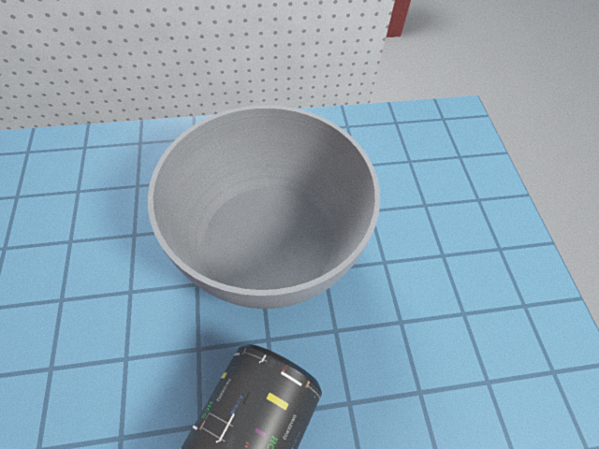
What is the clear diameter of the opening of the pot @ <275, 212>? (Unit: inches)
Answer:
6.4
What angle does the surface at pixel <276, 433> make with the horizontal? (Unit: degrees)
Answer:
33
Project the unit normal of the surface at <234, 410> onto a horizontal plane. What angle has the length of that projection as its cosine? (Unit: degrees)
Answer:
71
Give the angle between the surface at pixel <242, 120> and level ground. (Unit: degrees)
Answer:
86
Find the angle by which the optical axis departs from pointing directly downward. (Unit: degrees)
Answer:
31
